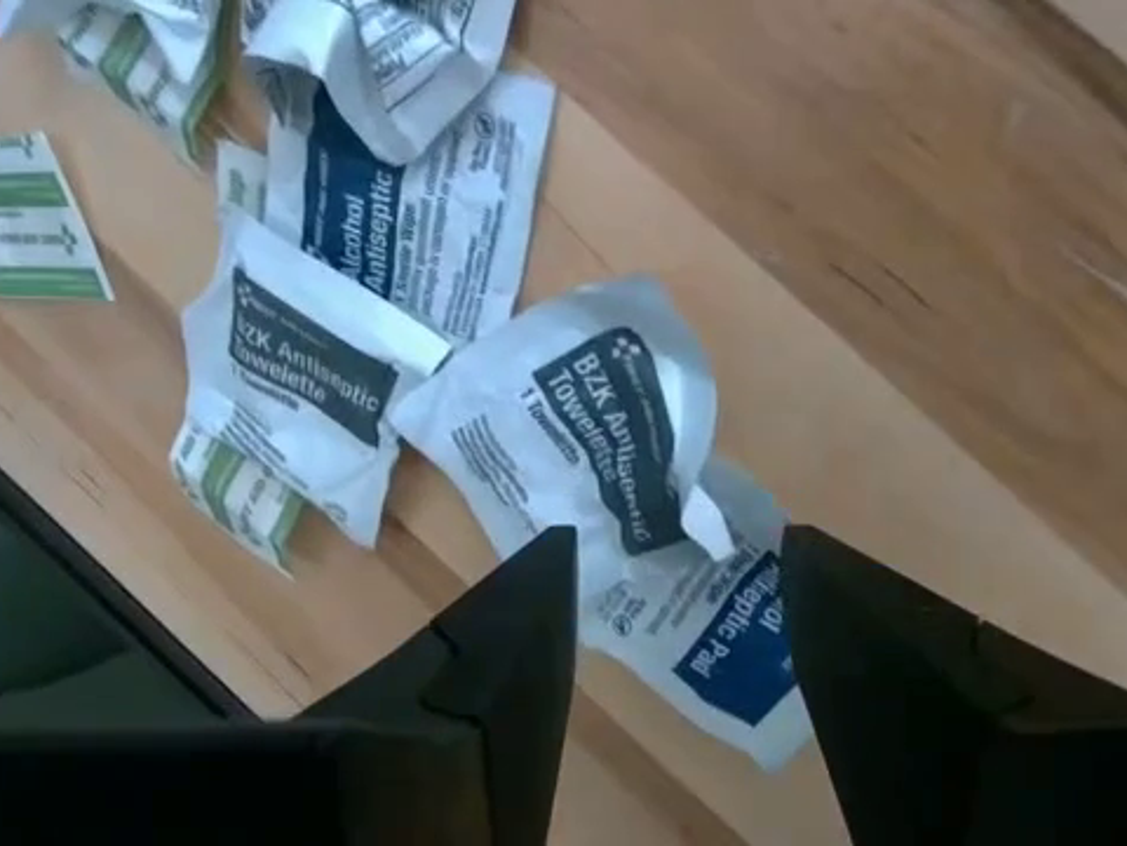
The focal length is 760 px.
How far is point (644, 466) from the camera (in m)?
0.119
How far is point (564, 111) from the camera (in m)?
0.108
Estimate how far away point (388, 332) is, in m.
0.129
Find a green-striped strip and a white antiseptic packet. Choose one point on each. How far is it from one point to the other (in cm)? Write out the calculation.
Green-striped strip: pixel (1, 189), depth ≈ 16.3 cm
White antiseptic packet: pixel (564, 414), depth ≈ 12.2 cm
Gap in the image plane ≈ 13.4 cm
Depth gap = 16.3 - 12.2 = 4.1 cm
Straight-line distance = sqrt(gap in the image plane^2 + depth gap^2) = sqrt(13.4^2 + 4.1^2) = 14.0 cm
